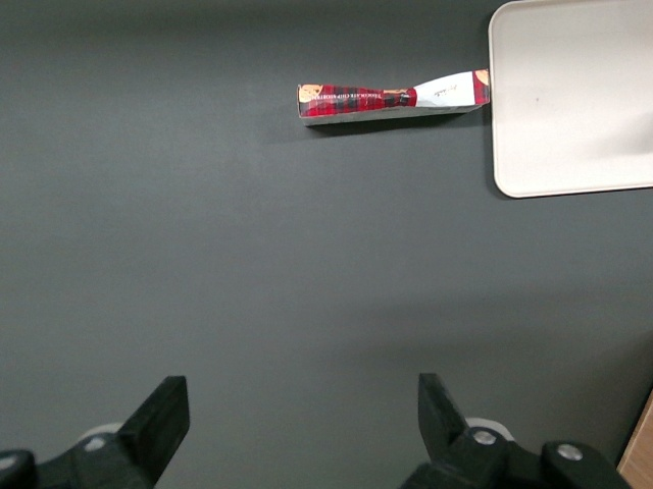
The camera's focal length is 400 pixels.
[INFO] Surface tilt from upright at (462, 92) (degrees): 82 deg
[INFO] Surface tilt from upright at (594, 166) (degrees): 90 deg
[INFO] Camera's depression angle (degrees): 84 deg
